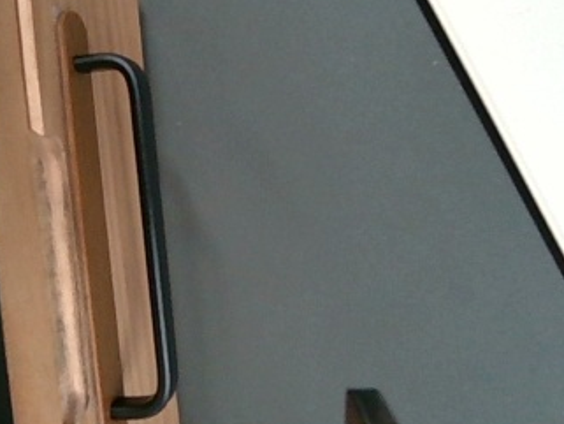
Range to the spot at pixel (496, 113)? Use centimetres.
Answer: 40.3 cm.
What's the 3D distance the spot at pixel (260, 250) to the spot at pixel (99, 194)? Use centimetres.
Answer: 14.4 cm.
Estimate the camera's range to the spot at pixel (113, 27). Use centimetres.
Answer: 35.5 cm.
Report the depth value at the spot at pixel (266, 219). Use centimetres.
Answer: 42.9 cm.
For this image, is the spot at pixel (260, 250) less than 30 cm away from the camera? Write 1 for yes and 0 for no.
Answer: 0
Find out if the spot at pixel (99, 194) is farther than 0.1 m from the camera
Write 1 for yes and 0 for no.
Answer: 1
